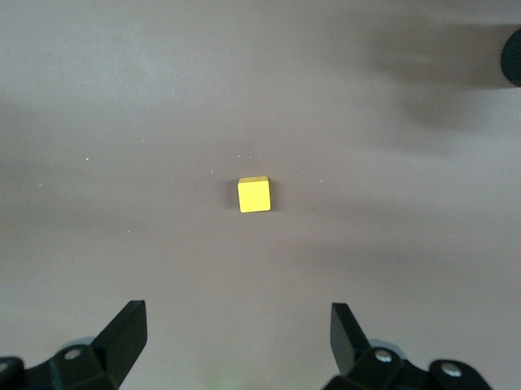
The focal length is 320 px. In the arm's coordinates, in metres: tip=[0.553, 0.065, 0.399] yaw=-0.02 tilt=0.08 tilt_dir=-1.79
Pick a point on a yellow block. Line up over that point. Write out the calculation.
Yellow block: at (254, 188)
Going straight down, the gripper lands at: (257, 190)
Error right in the picture: about -0.005 m
Error up in the picture: about 0.003 m
Picture right, in the arm's axes = (cos(yaw), sin(yaw)) = (cos(-0.02), sin(-0.02)) = (1.000, -0.020)
Picture up, in the arm's axes = (-sin(yaw), cos(yaw)) = (0.020, 1.000)
Move = error right * picture right + error up * picture up = -0.005 * (1.000, -0.020) + 0.003 * (0.020, 1.000) = (-0.005, 0.003) m
New position = tip + move = (0.553, 0.065) + (-0.005, 0.003) = (0.548, 0.068) m
Length of the move = sqrt((-0.005)^2 + 0.003^2) = 0.006 m
Already lined up (within 0.02 m)? 0.006 < 0.02, so yes
